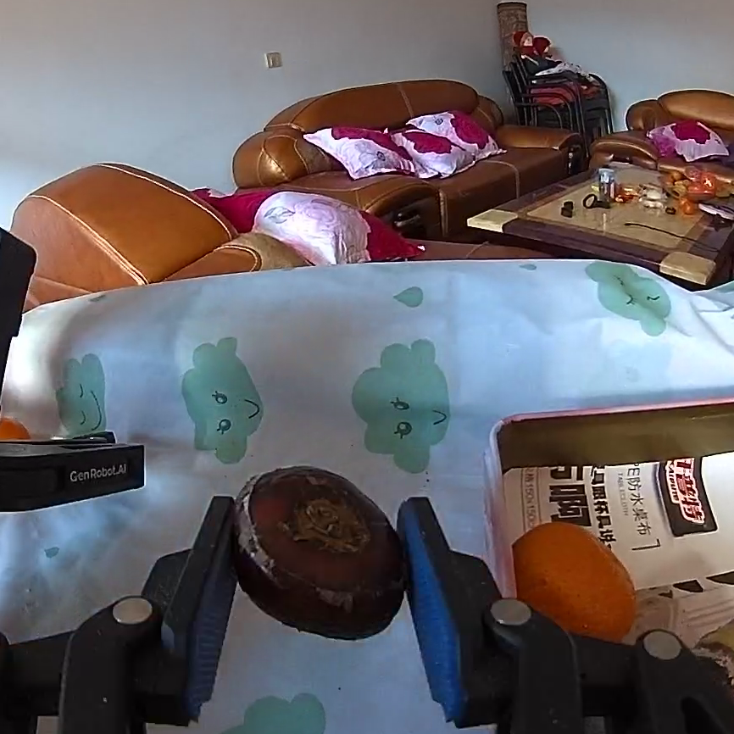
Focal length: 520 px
sensor-to-orange seen at (571, 576) distance: 4.7 inches
depth to the dark brown fruit seen at (317, 549): 3.9 inches
dist the dark brown fruit seen at (317, 549) to the orange seen at (571, 576): 2.9 inches
the dark brown fruit seen at (317, 549) measured width: 1.4 inches
